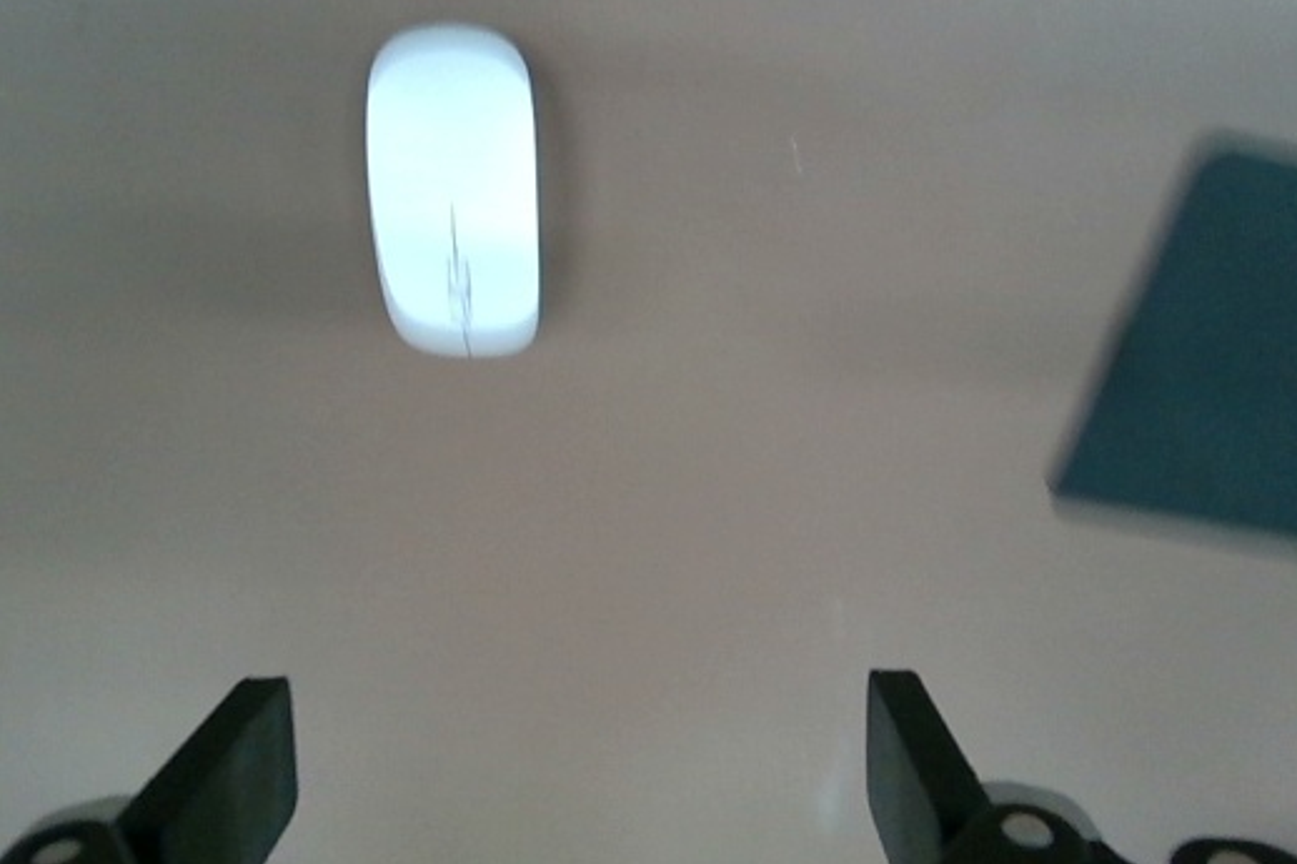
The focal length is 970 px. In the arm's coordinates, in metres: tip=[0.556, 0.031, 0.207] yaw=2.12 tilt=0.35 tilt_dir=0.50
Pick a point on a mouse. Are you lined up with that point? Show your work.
Mouse: pixel (454, 189)
Spot straight below the gripper: (625, 246)
Gap right in the image ≈ -0.057 m
Gap up in the image ≈ 0.027 m
Image right, in the arm's axes = (cos(yaw), sin(yaw)) = (cos(2.12), sin(2.12)) = (-0.522, 0.853)
Image up, in the arm's axes = (-sin(yaw), cos(yaw)) = (-0.853, -0.522)
Move = gap right × image right + gap up × image up = -0.057 × (-0.522, 0.853) + 0.027 × (-0.853, -0.522) = (0.007, -0.063) m
Goal = tip + move = (0.556, 0.031) + (0.007, -0.063) = (0.563, -0.032) m
Length of the move = √(0.007² + (-0.063)²) = 0.063 m
Lined up (within 0.02 m)? 0.063 ≥ 0.02, so no
